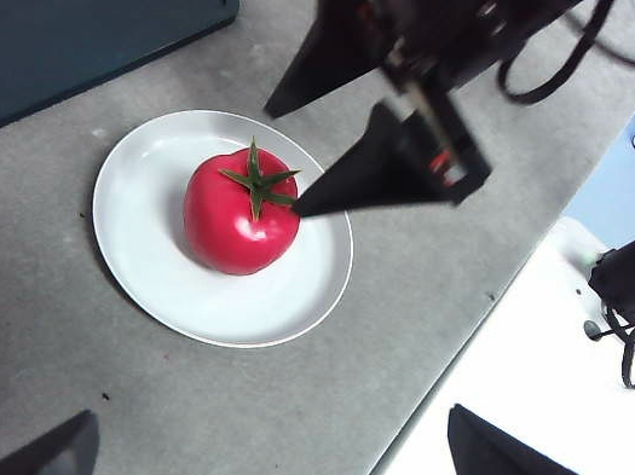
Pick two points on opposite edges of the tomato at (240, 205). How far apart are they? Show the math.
Physical size ≈ 7.9 cm
Edges: (238, 151), (244, 273)
Apparent size = √((244 - 238)² + (273 - 151)²) = 122 px
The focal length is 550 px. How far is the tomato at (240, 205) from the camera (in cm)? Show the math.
Distance = focal length · physical size / apparent size = 550 · 7.9 / 122 = 35.6 cm
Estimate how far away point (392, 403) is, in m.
0.393
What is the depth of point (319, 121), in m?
0.477
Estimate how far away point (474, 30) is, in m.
0.238
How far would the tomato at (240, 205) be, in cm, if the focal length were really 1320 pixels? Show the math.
Distance = focal length · physical size / apparent size = 1320 · 7.9 / 122 = 85.5 cm
